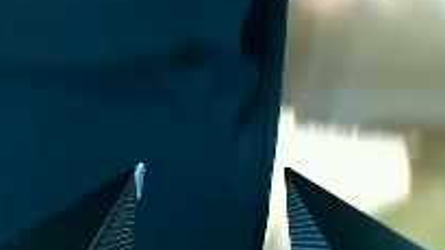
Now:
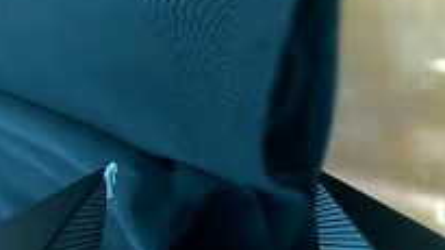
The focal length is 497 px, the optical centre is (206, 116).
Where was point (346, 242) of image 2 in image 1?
on the gripper
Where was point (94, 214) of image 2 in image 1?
on the gripper
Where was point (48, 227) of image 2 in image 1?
on the gripper
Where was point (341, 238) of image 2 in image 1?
on the gripper
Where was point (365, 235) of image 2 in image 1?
on the gripper
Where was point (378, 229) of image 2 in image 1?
on the gripper
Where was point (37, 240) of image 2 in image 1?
on the gripper
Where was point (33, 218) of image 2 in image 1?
on the gripper
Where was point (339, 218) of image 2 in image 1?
on the gripper
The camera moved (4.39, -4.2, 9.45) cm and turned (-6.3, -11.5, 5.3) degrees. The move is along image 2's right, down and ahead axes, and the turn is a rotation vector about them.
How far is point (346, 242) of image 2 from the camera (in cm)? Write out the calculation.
Same point in image 1: it moves with the camera, so can't triangulate
Depth by eye ≈ 13.6 cm
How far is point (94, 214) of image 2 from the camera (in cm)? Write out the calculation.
Same point in image 1: it moves with the camera, so can't triangulate
Depth by eye ≈ 14.5 cm
